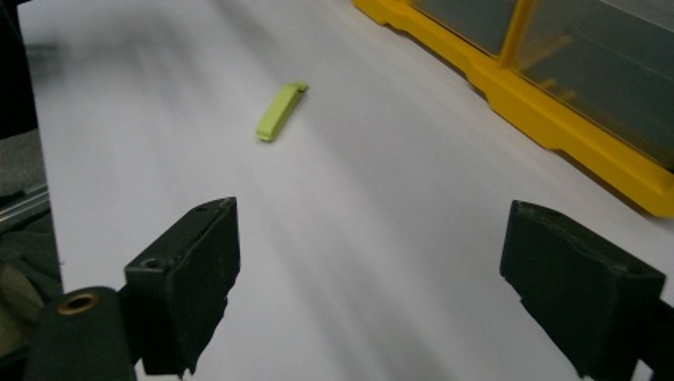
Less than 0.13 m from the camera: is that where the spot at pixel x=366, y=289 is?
No.
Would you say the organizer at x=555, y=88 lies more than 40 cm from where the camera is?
No.
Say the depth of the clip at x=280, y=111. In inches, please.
About 10.2 in.
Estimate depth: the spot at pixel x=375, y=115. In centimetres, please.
About 26.2 cm.
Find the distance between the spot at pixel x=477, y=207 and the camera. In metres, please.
About 0.208 m.
